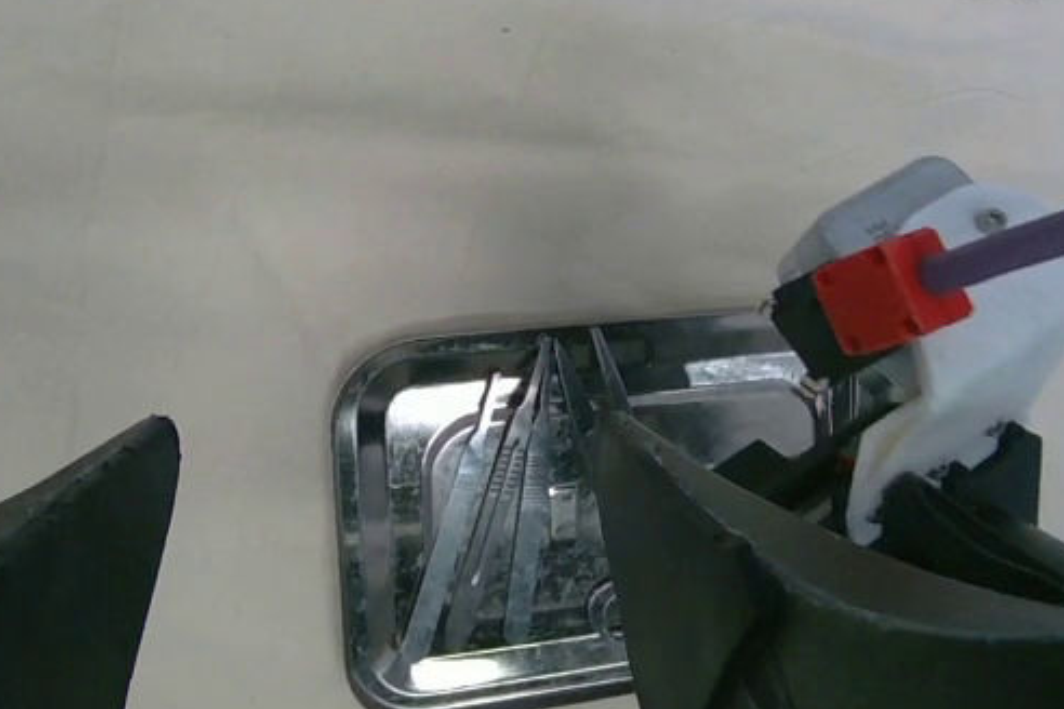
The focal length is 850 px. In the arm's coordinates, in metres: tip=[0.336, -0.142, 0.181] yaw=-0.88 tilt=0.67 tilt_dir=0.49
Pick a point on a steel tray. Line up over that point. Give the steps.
Steel tray: pixel (714, 379)
Where the gripper would land: (333, 270)
Gap right in the picture ≈ 0.154 m
Gap up in the picture ≈ -0.048 m
Picture right, in the arm's axes = (cos(yaw), sin(yaw)) = (cos(-0.88), sin(-0.88)) = (0.637, -0.771)
Picture up, in the arm's axes = (-sin(yaw), cos(yaw)) = (0.771, 0.637)
Move = gap right × picture right + gap up × picture up = 0.154 × (0.637, -0.771) + (-0.048) × (0.771, 0.637) = (0.061, -0.149) m
New position = tip + move = (0.336, -0.142) + (0.061, -0.149) = (0.397, -0.291) m
Distance to move = √(0.061² + (-0.149)²) = 0.161 m
Lined up already (within 0.02 m)? 0.161 ≥ 0.02, so no
